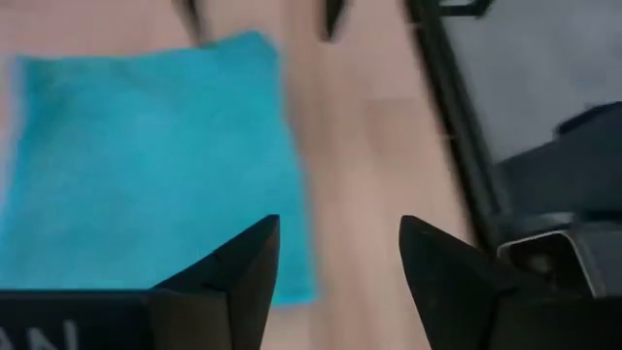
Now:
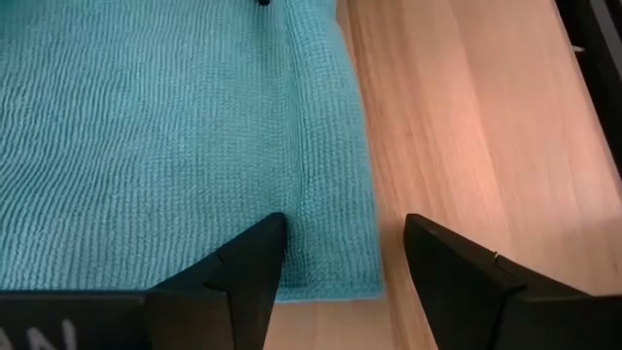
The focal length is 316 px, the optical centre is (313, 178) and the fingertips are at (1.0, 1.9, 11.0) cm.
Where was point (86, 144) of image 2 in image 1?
[110, 202]
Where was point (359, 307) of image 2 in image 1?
[296, 314]
